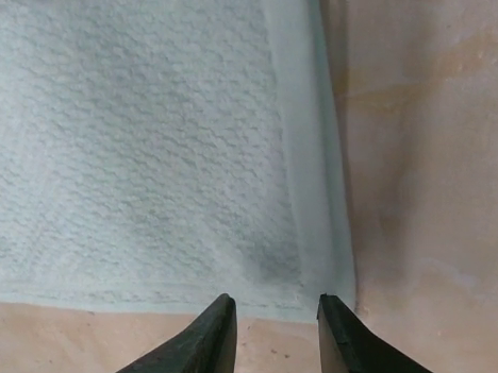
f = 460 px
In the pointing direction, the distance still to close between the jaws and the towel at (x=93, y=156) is 0.041 m.
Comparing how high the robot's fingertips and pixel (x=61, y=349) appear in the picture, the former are higher.
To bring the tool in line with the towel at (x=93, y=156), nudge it left.
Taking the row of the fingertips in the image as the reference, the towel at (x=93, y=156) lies above it.
